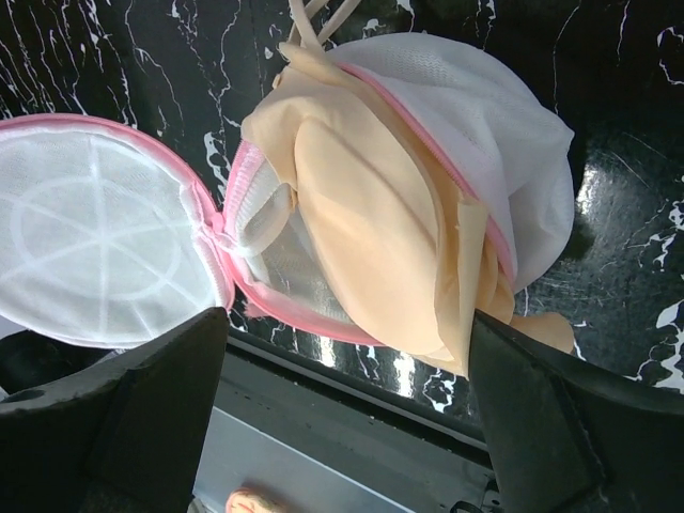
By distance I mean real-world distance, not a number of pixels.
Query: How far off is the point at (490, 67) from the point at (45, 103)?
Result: 42.5 cm
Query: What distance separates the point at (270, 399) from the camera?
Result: 45.9 cm
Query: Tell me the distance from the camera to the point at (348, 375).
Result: 37.1 cm
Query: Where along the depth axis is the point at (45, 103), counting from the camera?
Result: 39.9 cm
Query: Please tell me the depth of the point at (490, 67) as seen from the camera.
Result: 16.6 cm
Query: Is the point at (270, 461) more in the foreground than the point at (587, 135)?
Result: No
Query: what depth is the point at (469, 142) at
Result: 14.3 cm
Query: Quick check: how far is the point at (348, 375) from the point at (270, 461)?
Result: 25.4 cm
